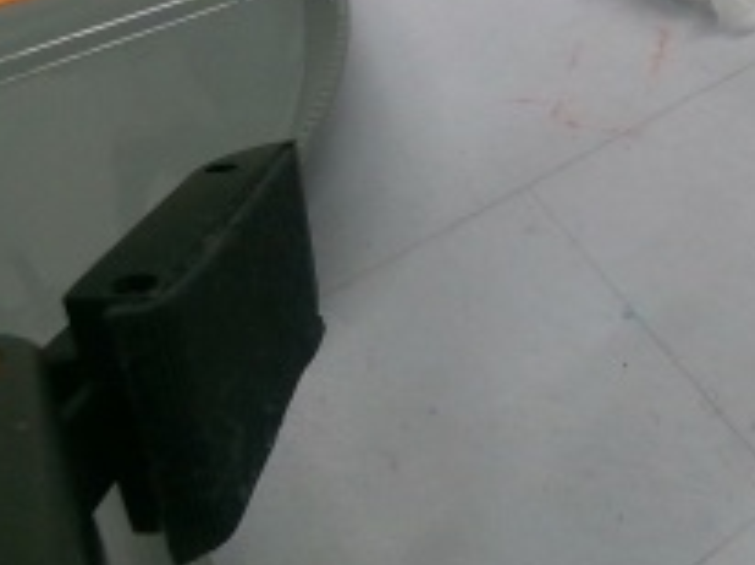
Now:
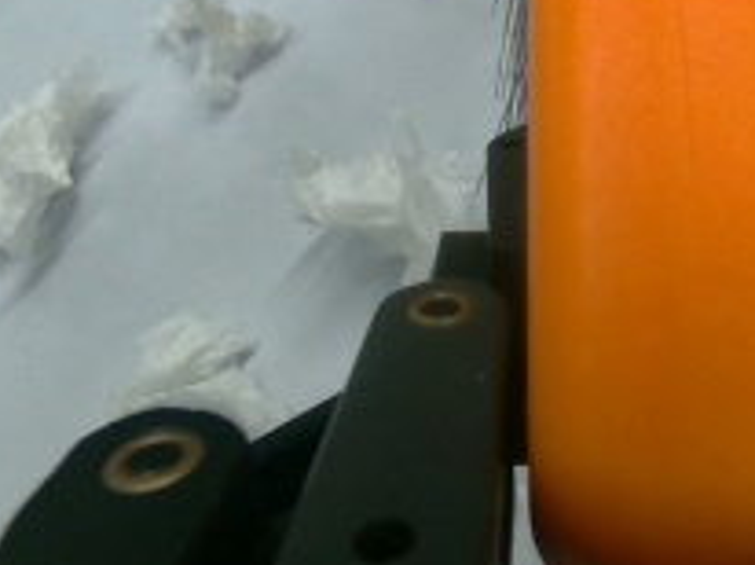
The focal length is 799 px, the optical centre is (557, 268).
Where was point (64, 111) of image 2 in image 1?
out of view
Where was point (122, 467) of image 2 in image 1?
on the gripper
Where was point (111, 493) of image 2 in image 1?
on the gripper
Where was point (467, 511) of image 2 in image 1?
on the gripper
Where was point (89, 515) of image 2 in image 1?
on the gripper
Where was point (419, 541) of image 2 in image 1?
on the gripper
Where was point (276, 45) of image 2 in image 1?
out of view
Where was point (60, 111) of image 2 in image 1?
out of view
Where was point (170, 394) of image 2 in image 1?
out of view
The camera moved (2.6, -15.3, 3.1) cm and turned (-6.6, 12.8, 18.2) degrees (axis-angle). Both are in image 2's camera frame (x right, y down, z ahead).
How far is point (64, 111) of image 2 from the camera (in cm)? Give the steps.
Same point in image 1: out of view, so can't triangulate
Estimated depth ~ 21.9 cm
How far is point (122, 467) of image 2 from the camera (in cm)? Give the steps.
Same point in image 1: it moves with the camera, so can't triangulate
Estimated depth ~ 6.5 cm
